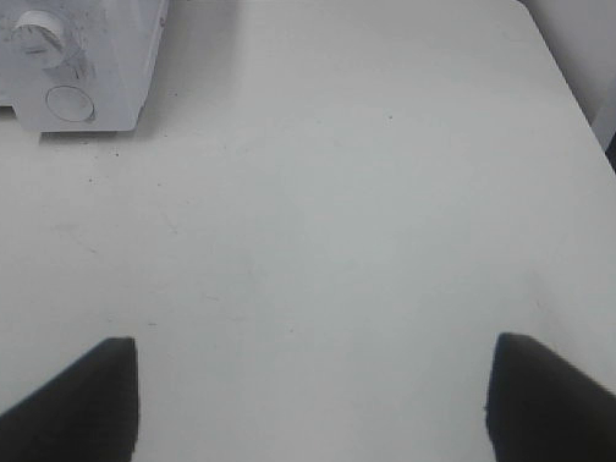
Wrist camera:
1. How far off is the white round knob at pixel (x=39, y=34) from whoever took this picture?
42.7 centimeters
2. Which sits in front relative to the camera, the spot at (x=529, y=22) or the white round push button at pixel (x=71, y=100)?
the white round push button at pixel (x=71, y=100)
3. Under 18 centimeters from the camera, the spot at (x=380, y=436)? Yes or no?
no
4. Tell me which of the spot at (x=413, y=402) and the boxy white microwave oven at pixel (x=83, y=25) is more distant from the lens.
the boxy white microwave oven at pixel (x=83, y=25)
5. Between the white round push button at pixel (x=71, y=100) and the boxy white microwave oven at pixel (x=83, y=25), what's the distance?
7.2 centimeters
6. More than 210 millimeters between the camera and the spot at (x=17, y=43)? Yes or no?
yes
